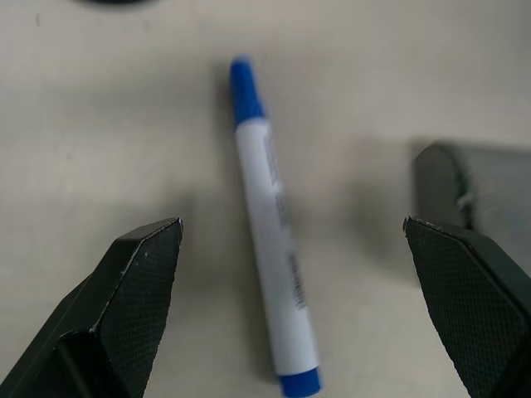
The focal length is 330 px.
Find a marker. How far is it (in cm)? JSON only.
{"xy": [274, 249], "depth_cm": 10.2}
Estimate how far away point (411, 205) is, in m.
0.126
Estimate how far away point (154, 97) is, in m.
0.121
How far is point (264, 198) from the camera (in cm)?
10.6
